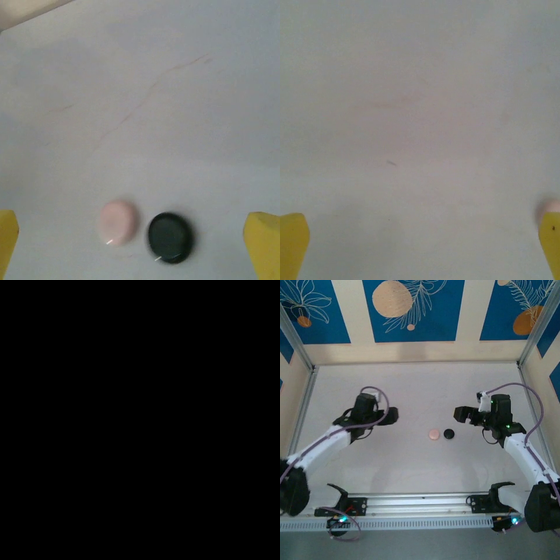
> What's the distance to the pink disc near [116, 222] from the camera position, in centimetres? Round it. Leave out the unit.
27
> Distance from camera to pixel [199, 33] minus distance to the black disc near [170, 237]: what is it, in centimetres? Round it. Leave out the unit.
9
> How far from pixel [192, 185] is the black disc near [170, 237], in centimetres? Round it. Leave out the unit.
6
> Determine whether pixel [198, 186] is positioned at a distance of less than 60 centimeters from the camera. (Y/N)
Y
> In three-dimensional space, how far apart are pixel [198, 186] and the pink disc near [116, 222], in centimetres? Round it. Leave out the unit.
11
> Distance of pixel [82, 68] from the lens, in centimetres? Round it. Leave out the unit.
42
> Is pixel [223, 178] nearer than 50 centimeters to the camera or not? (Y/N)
Y
